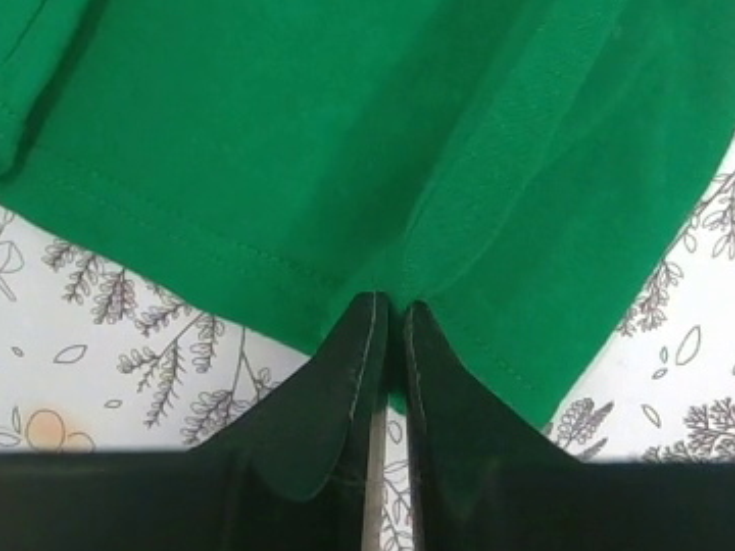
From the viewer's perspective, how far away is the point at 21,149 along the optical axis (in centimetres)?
20.5

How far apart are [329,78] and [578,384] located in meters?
0.102

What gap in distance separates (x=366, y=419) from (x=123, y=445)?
0.498 feet

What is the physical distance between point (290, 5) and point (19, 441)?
0.141 metres

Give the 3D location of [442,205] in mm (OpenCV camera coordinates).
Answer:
(14, -13, 151)

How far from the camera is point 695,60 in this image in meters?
0.180

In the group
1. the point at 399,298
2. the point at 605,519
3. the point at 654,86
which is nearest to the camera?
the point at 605,519

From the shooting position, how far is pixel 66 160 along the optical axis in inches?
8.07

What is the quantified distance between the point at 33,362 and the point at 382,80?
122 mm

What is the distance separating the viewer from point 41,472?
0.112ft

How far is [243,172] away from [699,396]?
13.1 centimetres

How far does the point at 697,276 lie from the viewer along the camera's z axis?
0.201 metres

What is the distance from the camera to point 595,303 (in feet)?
0.643

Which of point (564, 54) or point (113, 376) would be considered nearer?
point (564, 54)

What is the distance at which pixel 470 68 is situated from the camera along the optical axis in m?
0.191

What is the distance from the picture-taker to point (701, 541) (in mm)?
31

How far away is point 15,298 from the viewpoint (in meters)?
0.218

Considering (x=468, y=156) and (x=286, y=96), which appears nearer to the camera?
(x=468, y=156)

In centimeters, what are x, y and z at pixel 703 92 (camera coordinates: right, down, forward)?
(7.9, -4.3, 18.3)

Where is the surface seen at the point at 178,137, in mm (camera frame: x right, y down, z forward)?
(-47, -35, 202)

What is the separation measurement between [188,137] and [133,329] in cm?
5.4

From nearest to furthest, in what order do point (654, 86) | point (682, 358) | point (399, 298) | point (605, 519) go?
point (605, 519) → point (399, 298) → point (654, 86) → point (682, 358)

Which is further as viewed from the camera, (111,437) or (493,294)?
(111,437)
